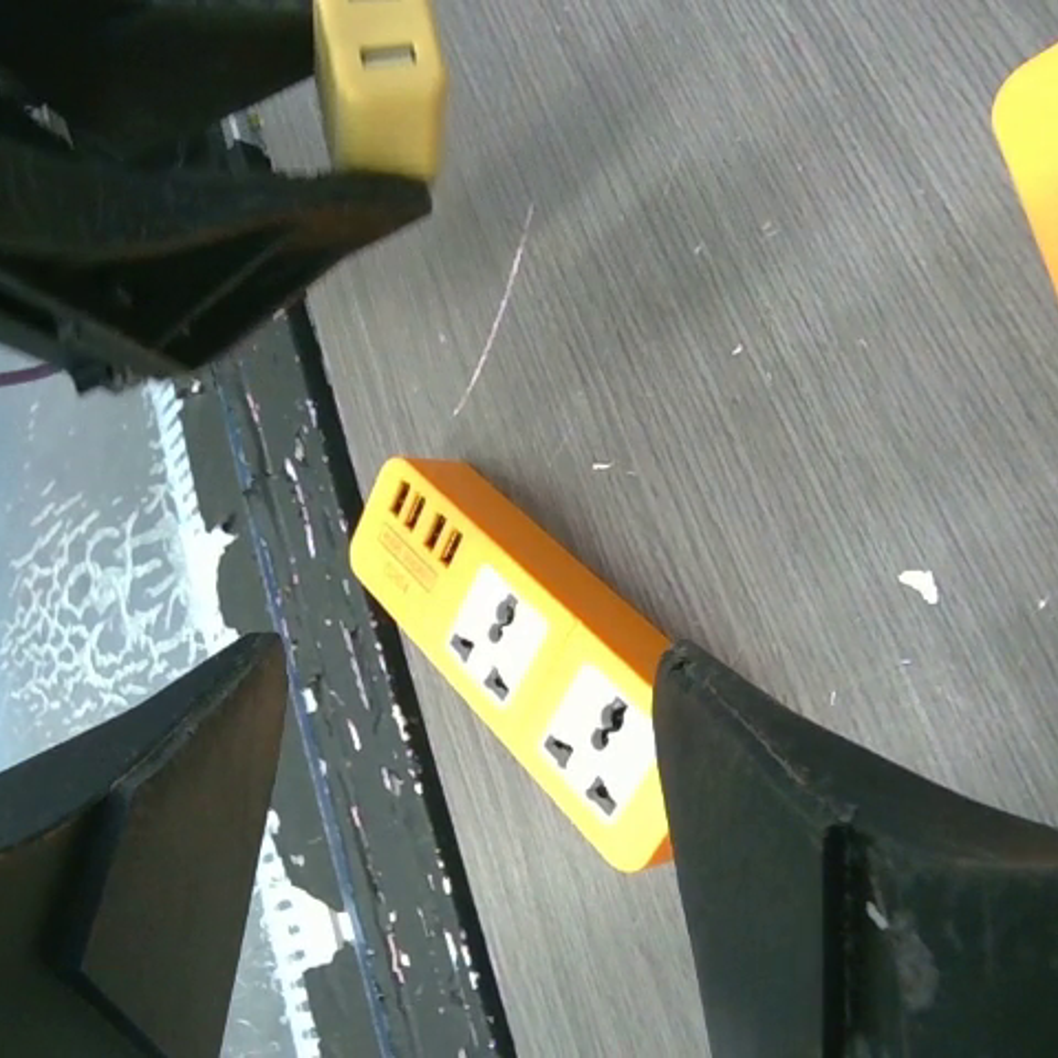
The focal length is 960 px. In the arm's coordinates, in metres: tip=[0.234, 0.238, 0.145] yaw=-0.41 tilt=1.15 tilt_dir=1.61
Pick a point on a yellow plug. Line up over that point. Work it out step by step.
Yellow plug: pixel (380, 49)
Spot straight below the gripper: (830, 645)
Error right in the picture ≈ -0.050 m
Error up in the picture ≈ 0.133 m
Picture right, in the arm's axes = (cos(yaw), sin(yaw)) = (cos(-0.41), sin(-0.41)) = (0.917, -0.399)
Picture up, in the arm's axes = (-sin(yaw), cos(yaw)) = (0.399, 0.917)
Move = error right · picture right + error up · picture up = -0.050 · (0.917, -0.399) + 0.133 · (0.399, 0.917) = (0.007, 0.142) m
New position = tip + move = (0.234, 0.238) + (0.007, 0.142) = (0.241, 0.380) m
Length of the move = √(0.007² + 0.142²) = 0.142 m
Already lined up (within 0.02 m)? 0.142 ≥ 0.02, so no
